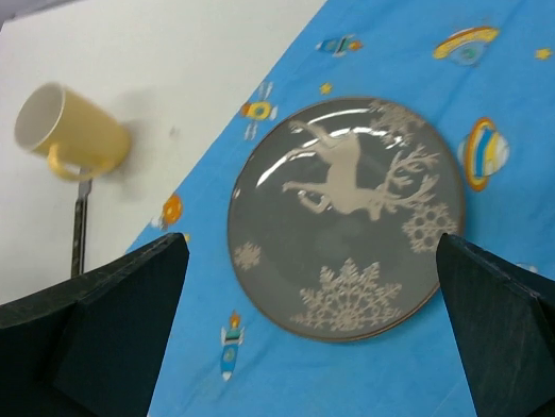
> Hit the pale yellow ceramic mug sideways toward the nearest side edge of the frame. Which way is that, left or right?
left
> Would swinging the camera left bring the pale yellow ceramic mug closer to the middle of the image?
yes
